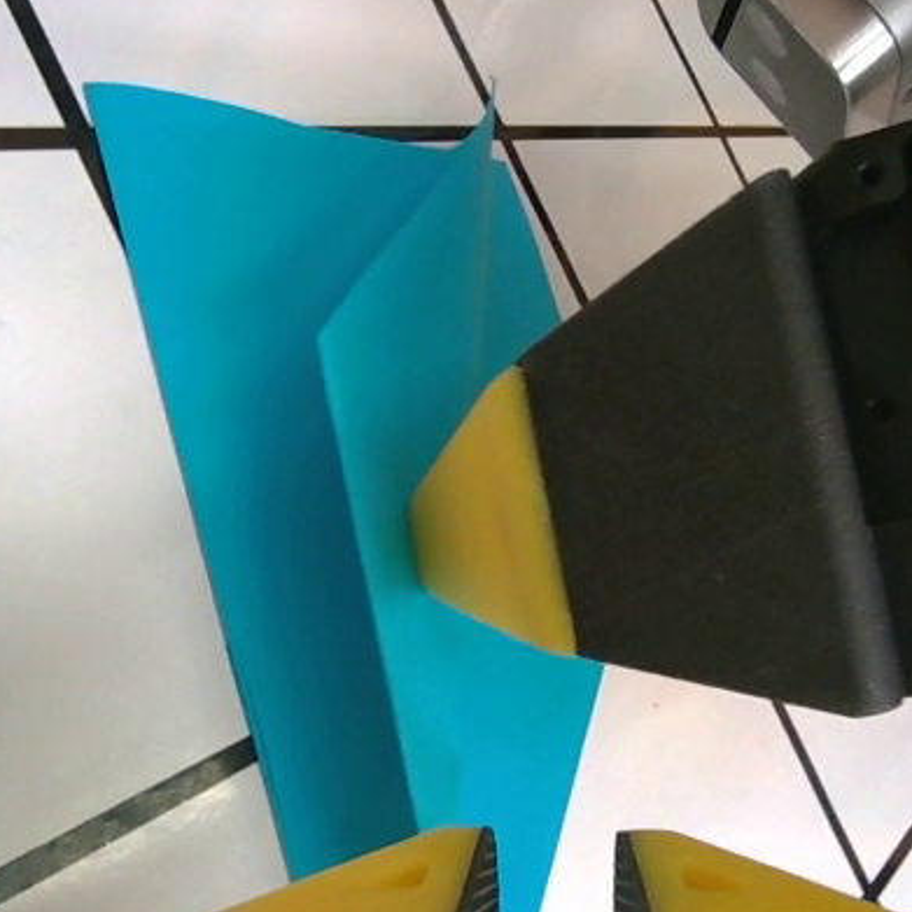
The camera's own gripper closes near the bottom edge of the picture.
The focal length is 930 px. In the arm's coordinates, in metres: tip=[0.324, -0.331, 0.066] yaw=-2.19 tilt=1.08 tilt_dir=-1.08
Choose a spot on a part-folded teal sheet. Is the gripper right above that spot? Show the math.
Part-folded teal sheet: at (281, 271)
Spot straight below the gripper: (306, 900)
Offset right in the picture ≈ -0.020 m
Offset up in the picture ≈ 0.104 m
Picture right, in the arm's axes = (cos(yaw), sin(yaw)) = (cos(-2.19), sin(-2.19)) = (-0.580, -0.814)
Picture up, in the arm's axes = (-sin(yaw), cos(yaw)) = (0.814, -0.580)
Move = offset right · picture right + offset up · picture up = -0.020 · (-0.580, -0.814) + 0.104 · (0.814, -0.580) = (0.096, -0.044) m
Goal = tip + move = (0.324, -0.331) + (0.096, -0.044) = (0.420, -0.375) m
Distance to move = √(0.096² + (-0.044)²) = 0.106 m
Lined up (within 0.02 m)? 0.106 ≥ 0.02, so no
